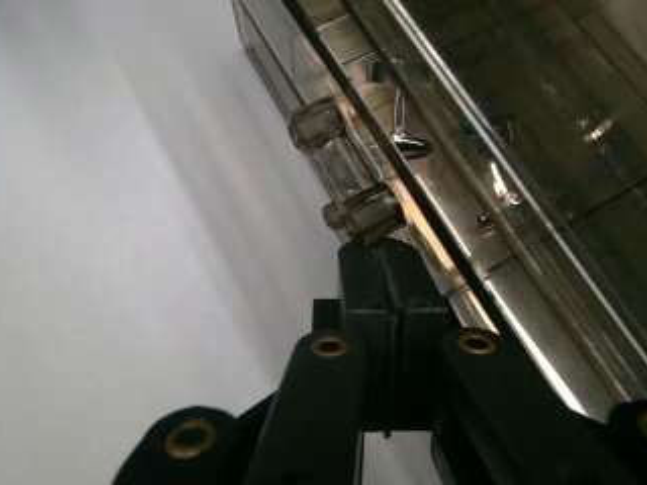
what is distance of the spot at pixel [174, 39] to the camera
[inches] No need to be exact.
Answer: 8
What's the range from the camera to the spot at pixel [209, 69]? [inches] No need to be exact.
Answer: 8
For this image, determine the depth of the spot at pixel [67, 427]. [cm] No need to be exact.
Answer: 16
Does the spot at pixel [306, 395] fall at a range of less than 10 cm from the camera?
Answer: Yes.
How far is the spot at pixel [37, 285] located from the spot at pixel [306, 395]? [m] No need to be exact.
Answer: 0.16
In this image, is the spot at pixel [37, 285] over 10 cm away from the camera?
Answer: Yes.
